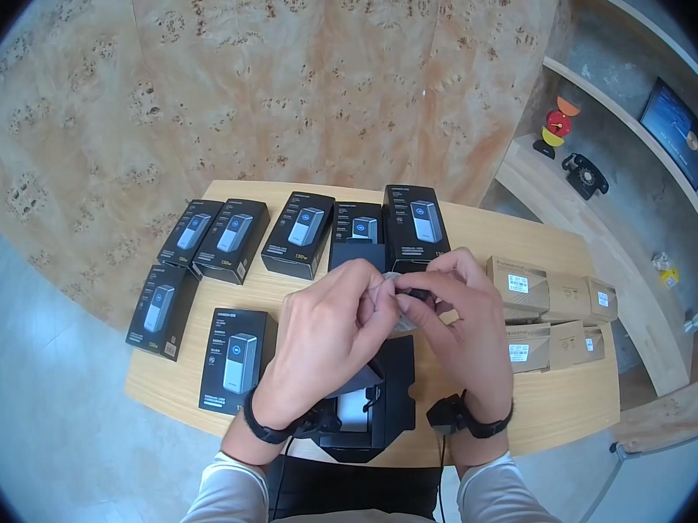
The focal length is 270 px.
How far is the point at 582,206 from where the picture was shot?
0.818m

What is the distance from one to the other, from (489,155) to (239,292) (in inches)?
48.81

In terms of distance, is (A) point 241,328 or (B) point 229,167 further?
(B) point 229,167

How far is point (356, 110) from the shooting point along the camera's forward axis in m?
1.100

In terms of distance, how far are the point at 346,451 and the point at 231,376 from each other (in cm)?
20.8

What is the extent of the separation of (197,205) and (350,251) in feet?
1.266

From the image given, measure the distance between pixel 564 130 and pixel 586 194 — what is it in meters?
0.300

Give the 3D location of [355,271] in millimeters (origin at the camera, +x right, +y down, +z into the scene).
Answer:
(4, 7, 195)

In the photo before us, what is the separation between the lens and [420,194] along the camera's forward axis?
505 mm

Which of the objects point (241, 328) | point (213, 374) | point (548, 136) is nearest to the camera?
point (213, 374)

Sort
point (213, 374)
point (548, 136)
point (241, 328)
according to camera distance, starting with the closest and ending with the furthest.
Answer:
point (213, 374) → point (241, 328) → point (548, 136)

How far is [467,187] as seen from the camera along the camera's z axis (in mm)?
1323

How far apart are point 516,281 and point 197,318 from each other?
0.617 metres

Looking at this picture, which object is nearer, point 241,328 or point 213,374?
point 213,374

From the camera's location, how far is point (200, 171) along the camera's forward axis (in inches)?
33.95

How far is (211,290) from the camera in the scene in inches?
20.12

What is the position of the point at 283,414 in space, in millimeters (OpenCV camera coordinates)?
(-57, 132, 200)

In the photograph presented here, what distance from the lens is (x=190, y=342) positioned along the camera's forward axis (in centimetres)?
44.0

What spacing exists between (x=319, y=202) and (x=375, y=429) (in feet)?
1.493

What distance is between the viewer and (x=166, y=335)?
0.396 m

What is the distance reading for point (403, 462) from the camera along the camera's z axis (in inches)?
12.45

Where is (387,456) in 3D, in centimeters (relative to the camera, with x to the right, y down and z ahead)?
(5.6, 28.4, 31.3)
